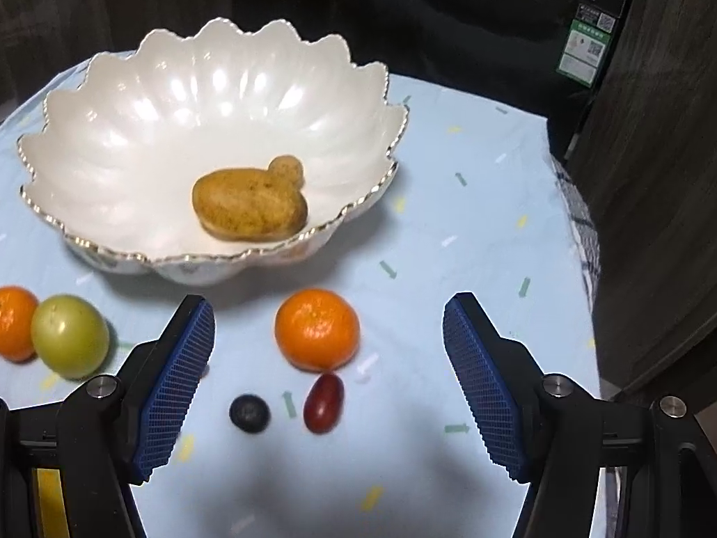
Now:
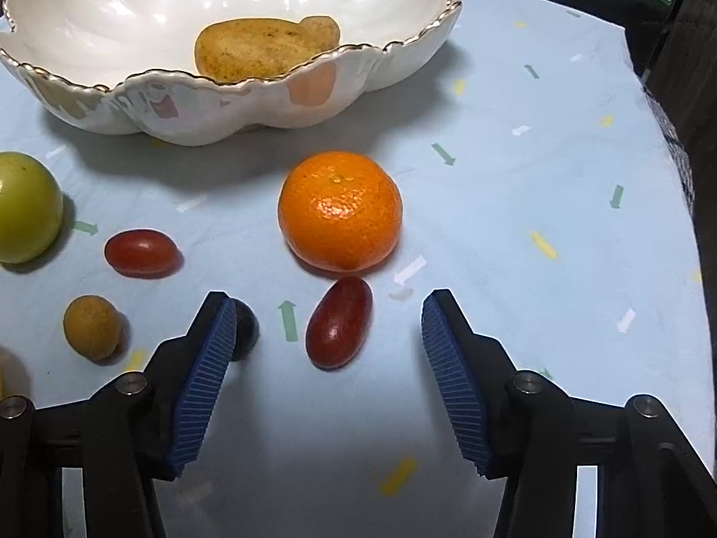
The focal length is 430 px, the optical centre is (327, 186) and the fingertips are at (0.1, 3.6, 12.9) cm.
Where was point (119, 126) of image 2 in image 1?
[144, 271]
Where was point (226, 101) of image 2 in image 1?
[234, 264]
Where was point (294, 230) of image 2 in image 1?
[288, 348]
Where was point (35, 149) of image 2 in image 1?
[66, 278]
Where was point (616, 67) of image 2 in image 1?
[535, 165]
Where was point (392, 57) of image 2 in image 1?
[349, 215]
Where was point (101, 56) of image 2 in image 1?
[107, 189]
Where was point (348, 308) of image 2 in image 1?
[328, 395]
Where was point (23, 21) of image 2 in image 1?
[39, 166]
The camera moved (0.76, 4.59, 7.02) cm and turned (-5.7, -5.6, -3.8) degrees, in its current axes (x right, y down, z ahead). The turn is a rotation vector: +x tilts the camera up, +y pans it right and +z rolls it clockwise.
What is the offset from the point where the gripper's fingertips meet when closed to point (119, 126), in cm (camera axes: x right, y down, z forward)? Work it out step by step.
Match in image 1: (144, 271)
Lens distortion: too large to triangulate
Depth by eye ≈ 16.6 cm
Right of the camera ≈ -8.8 cm
Down from the camera ≈ -2.6 cm
Offset = (right, down, depth) - fingertips = (-8.8, -2.6, 16.6) - (0.1, 3.6, 12.9) = (-8.9, -6.2, 3.7) cm
Would the fingertips close on that exact spot? no
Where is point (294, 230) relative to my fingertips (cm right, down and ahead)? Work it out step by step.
Match in image 1: (288, 348)
Lens distortion: too large to triangulate
Depth by eye ≈ 14.8 cm
Right of the camera = (x - centre x) · depth / focal length = (294 - 327) · 14.8 / 430 = -1.1 cm
Down from the camera = (y - centre y) · depth / focal length = (230 - 186) · 14.8 / 430 = 1.5 cm
Offset = (right, down, depth) - fingertips = (-1.1, 1.5, 14.8) - (0.1, 3.6, 12.9) = (-1.2, -2.1, 1.9) cm
Would the fingertips close on that exact spot? no
